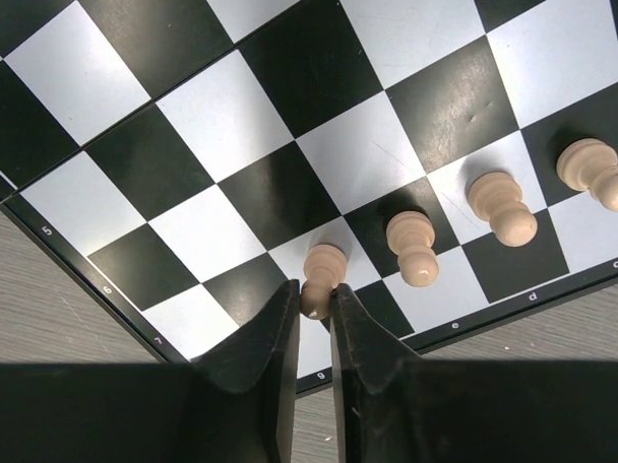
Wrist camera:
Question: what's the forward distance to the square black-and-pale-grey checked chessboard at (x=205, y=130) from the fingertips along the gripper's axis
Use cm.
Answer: 3.4cm

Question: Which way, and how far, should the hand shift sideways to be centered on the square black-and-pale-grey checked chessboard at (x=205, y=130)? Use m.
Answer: left by 0.034m

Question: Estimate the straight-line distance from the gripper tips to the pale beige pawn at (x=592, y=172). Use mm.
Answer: 93mm

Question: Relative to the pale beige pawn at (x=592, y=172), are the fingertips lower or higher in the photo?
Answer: lower

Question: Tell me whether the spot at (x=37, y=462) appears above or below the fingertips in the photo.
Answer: below

